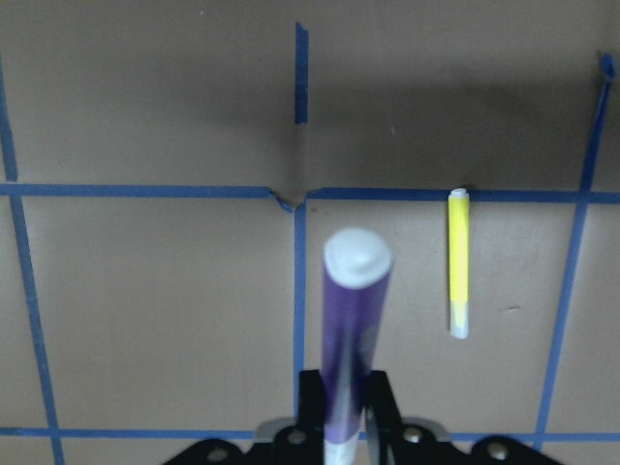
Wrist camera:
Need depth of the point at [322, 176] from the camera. 37 cm
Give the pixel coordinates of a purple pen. [351, 328]
